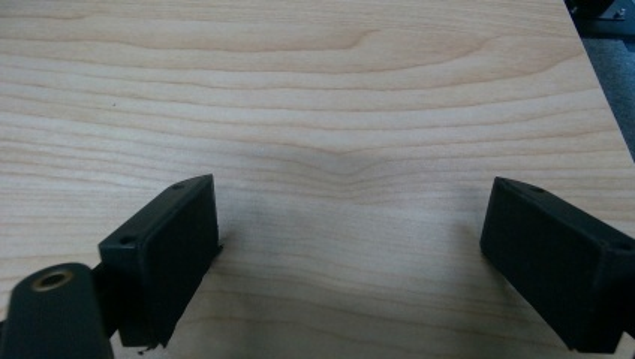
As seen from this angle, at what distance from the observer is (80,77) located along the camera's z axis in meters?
0.134

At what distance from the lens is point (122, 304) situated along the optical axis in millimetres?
62

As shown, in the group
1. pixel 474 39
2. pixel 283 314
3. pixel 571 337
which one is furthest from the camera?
pixel 474 39

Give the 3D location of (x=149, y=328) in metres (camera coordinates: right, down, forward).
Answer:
(-0.032, 0.029, 0.062)

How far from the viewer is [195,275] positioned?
7.7cm

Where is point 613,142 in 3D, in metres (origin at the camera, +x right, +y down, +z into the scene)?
(0.107, -0.014, 0.117)

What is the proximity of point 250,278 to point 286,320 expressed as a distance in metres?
0.016

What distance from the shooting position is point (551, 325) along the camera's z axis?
0.069 metres

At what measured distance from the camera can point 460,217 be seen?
4.11 inches

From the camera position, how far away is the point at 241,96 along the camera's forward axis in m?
0.128

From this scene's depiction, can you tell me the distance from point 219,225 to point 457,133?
90 millimetres

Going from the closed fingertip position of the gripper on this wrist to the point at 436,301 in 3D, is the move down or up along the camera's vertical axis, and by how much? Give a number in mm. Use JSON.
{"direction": "down", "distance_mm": 27}

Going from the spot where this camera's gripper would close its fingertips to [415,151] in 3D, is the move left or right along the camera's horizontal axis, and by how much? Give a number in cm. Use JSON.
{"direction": "right", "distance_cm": 2.6}

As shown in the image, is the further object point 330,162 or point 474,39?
point 474,39

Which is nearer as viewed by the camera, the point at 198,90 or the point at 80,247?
the point at 80,247

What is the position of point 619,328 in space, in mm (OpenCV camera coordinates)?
(57, 28, 61)

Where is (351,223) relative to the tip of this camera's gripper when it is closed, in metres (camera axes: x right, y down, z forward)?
(0.002, 0.006, -0.009)

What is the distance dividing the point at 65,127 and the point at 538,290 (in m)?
0.159

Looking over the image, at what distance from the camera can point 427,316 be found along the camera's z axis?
0.091 m

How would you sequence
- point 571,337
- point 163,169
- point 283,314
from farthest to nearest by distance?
1. point 163,169
2. point 283,314
3. point 571,337

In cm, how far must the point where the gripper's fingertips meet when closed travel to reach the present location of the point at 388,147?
2.7

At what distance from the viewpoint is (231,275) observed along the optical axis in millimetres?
97

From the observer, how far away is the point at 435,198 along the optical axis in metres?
0.107

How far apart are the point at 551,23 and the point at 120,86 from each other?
0.189 meters

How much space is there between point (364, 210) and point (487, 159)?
4.8 centimetres
